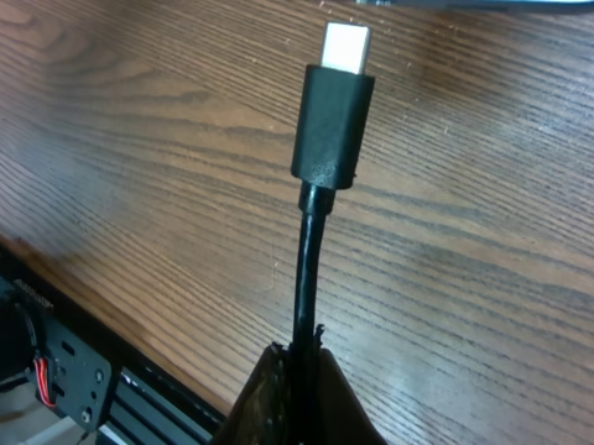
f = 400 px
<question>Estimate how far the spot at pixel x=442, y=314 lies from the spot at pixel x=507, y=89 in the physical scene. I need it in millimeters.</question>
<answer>119 millimeters</answer>
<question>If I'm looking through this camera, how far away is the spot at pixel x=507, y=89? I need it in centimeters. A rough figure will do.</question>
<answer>19 centimeters</answer>
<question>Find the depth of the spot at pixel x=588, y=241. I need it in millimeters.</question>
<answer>182 millimeters</answer>
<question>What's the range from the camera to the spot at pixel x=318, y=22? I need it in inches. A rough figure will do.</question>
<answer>9 inches</answer>
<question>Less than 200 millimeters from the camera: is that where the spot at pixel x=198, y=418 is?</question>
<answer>no</answer>
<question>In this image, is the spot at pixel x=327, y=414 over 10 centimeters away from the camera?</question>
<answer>no</answer>
